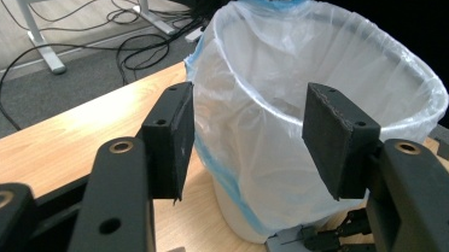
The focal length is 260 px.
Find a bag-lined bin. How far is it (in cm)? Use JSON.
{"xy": [252, 151], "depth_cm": 19.4}
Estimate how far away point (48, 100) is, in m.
1.32
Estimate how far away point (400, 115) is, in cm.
24.3
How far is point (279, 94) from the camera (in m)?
0.38
